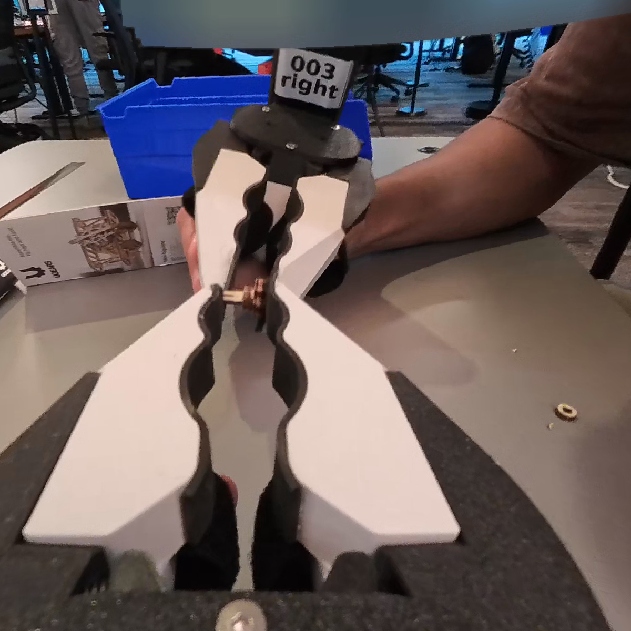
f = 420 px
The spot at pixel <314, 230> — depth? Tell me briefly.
18.5 cm from the camera.
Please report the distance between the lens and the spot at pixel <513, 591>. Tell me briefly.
Somewhere near 6.0 cm.
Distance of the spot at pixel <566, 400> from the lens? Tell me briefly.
I'd estimate 26.0 cm.
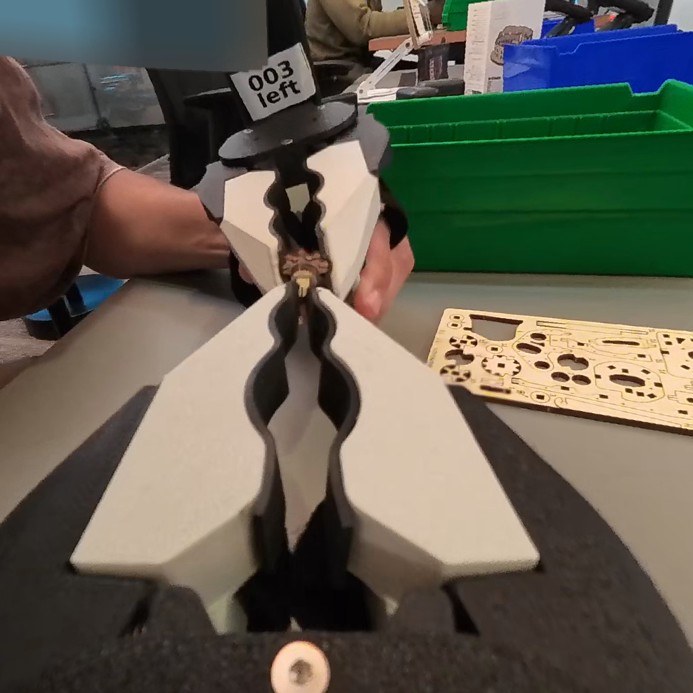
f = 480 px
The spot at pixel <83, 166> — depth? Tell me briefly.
37.4 cm from the camera.
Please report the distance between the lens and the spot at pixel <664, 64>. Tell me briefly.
Somewhere near 68.1 cm.
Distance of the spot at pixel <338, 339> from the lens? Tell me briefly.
I'd estimate 11.0 cm.
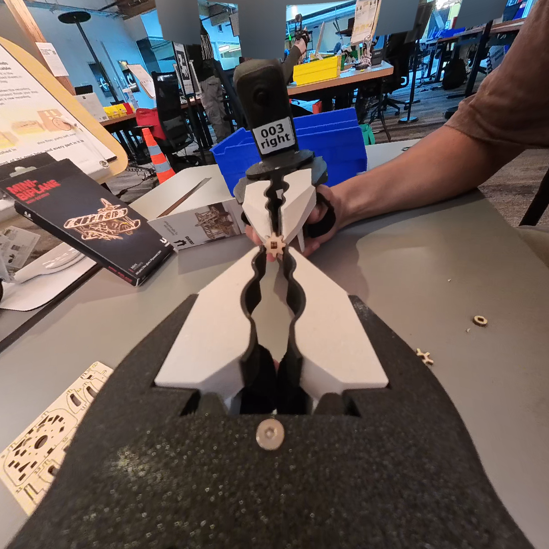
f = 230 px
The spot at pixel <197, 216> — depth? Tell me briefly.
31.8 cm from the camera.
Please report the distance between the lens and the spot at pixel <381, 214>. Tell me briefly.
Somewhere near 34.3 cm.
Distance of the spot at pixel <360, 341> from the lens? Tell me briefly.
I'd estimate 7.6 cm.
